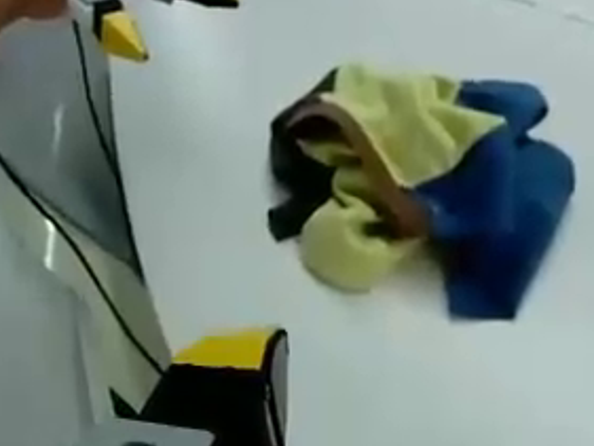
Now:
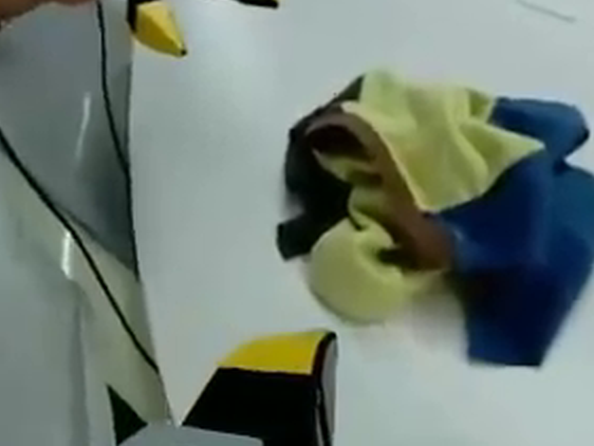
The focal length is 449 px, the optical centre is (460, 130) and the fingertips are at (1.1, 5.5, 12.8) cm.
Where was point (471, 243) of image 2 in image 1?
[446, 215]
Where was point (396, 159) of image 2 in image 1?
[374, 143]
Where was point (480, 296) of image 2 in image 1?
[457, 260]
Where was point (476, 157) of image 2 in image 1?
[445, 136]
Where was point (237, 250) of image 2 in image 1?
[230, 238]
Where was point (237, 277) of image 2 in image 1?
[232, 263]
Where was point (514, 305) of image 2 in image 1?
[487, 267]
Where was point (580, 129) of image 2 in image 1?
[539, 105]
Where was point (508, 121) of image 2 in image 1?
[473, 101]
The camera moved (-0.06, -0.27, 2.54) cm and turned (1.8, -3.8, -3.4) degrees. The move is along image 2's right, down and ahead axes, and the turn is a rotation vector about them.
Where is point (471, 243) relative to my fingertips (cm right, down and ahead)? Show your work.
Match in image 1: (446, 215)
Lens distortion: too large to triangulate
Depth ≈ 21.2 cm
Right of the camera = (x − centre x) × depth ÷ focal length = (471 − 460) × 21.2 ÷ 449 = 0.5 cm
Down from the camera = (y − centre y) × depth ÷ focal length = (243 − 130) × 21.2 ÷ 449 = 5.3 cm
From the fingertips = (right, down, depth) − fingertips = (0.5, 5.3, 21.2) − (1.1, 5.5, 12.8) = (-0.6, -0.2, 8.4) cm
Between the fingers? no
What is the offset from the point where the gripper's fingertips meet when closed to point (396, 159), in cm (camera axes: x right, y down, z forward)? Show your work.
Match in image 1: (374, 143)
Lens distortion: small
Without the rotation = (374, 143) rotated by (-1.8, 3.8, 3.4) degrees = (403, 153)
Disparity in x = 403 − 396 = 7 px, too small to triangulate
Depth ≈ 24.2 cm
Right of the camera = (x − centre x) × depth ÷ focal length = (396 − 460) × 24.2 ÷ 449 = -3.4 cm
Down from the camera = (y − centre y) × depth ÷ focal length = (159 − 130) × 24.2 ÷ 449 = 1.6 cm
From the fingertips = (right, down, depth) − fingertips = (-3.4, 1.6, 24.2) − (1.1, 5.5, 12.8) = (-4.5, -3.9, 11.4) cm
Between the fingers? no
